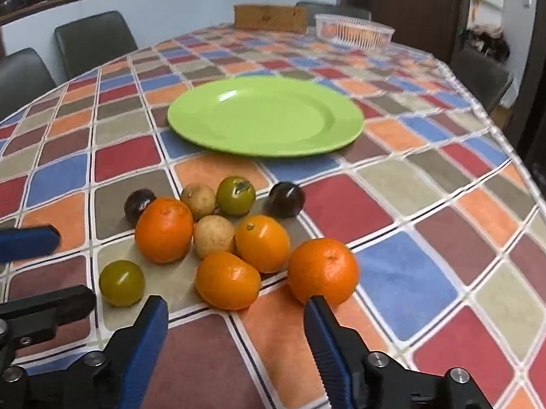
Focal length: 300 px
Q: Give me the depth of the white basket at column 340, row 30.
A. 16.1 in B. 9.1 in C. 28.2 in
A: C
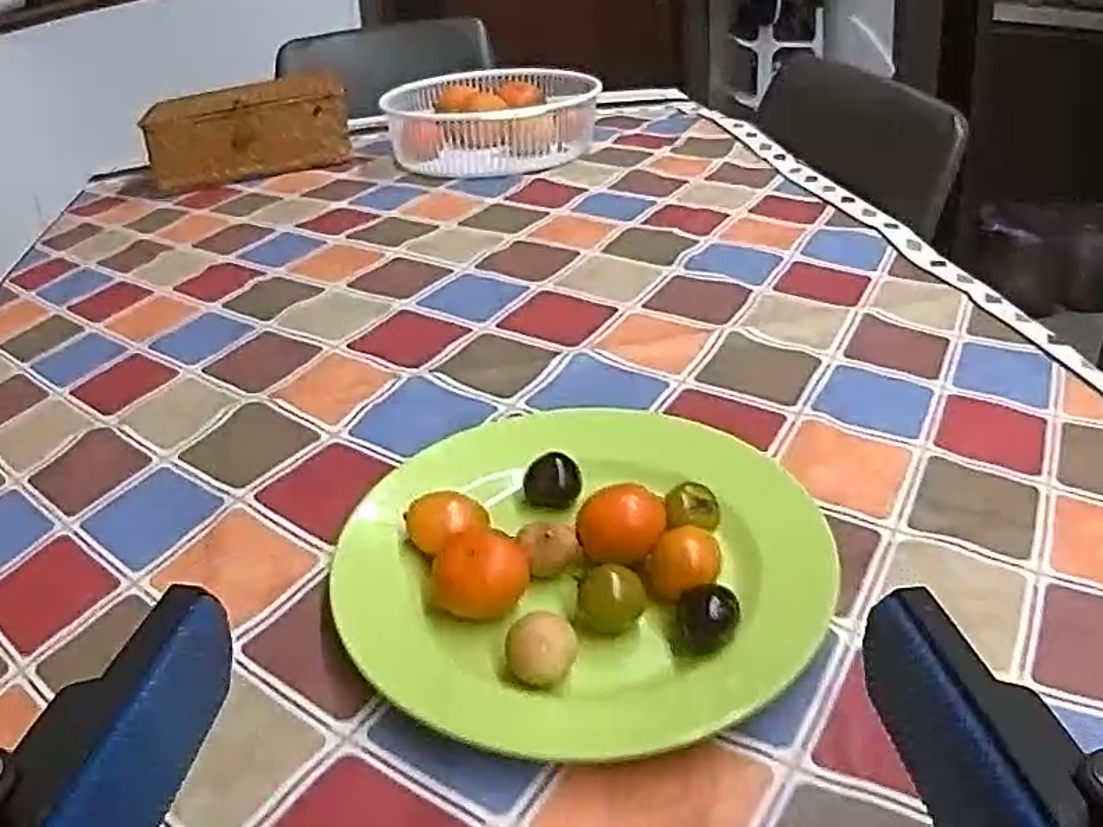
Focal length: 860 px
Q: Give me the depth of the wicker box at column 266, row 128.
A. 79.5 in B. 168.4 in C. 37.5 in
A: C
